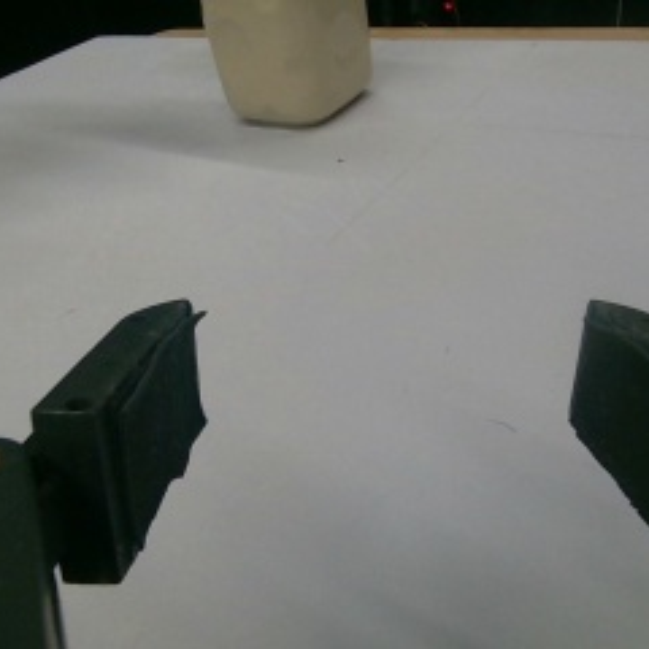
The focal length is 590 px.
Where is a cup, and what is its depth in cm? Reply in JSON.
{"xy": [290, 58], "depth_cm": 33.1}
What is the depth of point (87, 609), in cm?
14.8
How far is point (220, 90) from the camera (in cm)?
45.2
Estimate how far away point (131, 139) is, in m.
0.402
